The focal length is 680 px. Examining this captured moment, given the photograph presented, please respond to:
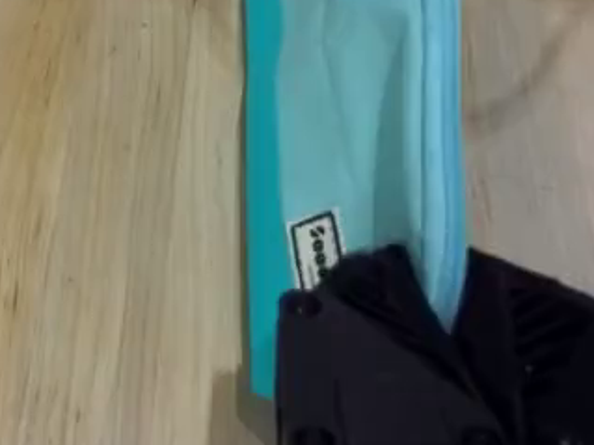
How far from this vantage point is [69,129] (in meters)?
0.28

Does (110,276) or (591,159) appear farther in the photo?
(591,159)

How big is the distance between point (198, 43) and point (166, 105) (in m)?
0.04

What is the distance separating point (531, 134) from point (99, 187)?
0.20m

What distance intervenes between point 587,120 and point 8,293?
0.883ft

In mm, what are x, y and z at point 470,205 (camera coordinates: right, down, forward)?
(75, -7, 299)

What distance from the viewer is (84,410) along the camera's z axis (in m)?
0.24

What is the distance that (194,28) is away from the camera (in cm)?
31.4

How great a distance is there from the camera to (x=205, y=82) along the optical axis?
0.991 ft

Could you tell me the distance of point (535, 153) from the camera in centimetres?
31.5

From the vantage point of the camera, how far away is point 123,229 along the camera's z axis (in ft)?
0.88

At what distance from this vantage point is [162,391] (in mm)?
244

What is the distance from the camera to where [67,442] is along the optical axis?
0.761 feet

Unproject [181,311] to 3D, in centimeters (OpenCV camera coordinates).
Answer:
(-4.4, 3.4, 25.8)

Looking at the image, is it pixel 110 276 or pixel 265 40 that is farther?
pixel 265 40

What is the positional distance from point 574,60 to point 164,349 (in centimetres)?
24.5

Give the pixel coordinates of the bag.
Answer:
(356, 79)

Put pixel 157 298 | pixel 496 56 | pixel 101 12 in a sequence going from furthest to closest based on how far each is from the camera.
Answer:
pixel 496 56, pixel 101 12, pixel 157 298
